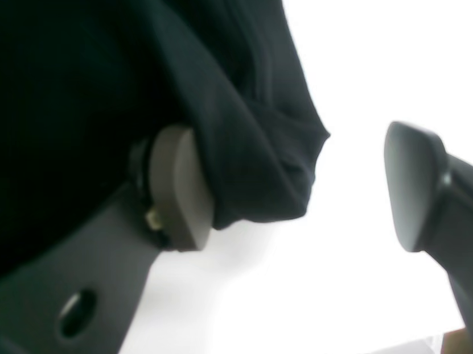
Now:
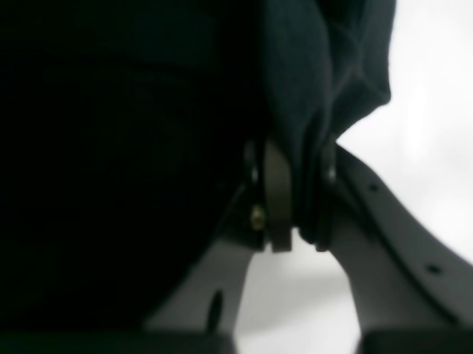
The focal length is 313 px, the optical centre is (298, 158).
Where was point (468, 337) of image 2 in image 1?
on the gripper
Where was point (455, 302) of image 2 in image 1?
on the gripper
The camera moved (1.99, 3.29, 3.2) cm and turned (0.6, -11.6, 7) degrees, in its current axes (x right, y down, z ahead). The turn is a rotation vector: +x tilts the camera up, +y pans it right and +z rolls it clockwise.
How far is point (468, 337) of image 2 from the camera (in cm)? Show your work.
Same point in image 1: it moves with the camera, so can't triangulate
Depth ≈ 3.7 cm
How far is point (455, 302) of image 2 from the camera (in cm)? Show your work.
Same point in image 1: it moves with the camera, so can't triangulate
Depth ≈ 4.9 cm
